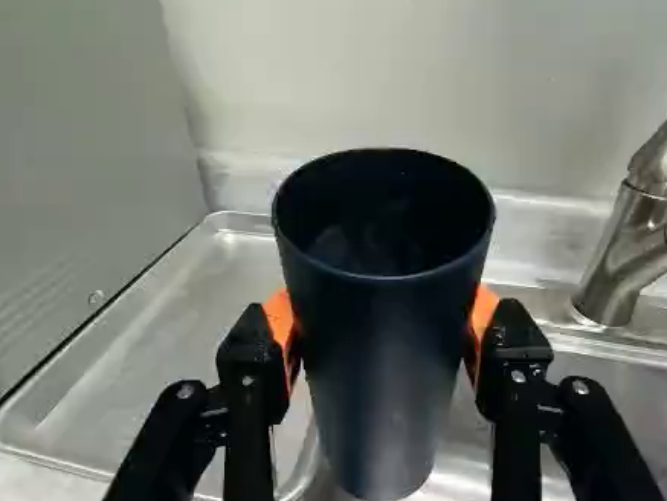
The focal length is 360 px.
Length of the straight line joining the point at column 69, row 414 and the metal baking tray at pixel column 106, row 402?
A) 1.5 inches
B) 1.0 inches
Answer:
B
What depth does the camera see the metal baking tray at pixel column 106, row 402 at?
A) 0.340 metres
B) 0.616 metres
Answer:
A
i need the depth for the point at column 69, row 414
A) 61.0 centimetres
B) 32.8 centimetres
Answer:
B
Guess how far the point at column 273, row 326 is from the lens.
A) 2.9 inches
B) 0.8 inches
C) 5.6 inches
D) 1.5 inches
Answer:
C
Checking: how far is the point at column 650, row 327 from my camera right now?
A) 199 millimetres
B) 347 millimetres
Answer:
B
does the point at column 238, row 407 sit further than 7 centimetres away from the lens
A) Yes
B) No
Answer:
A
